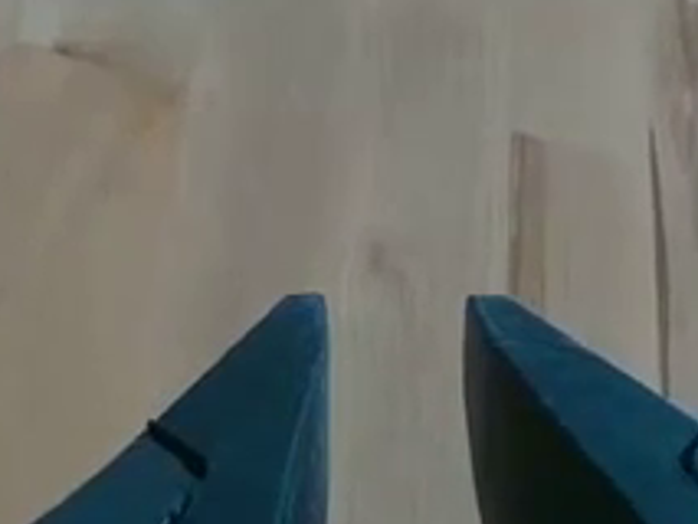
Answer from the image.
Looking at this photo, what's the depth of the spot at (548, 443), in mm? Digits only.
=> 85
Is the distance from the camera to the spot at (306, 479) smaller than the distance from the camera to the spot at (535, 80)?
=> yep
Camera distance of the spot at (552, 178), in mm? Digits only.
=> 288
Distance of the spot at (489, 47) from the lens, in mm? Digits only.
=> 296
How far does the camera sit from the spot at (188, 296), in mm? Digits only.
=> 241
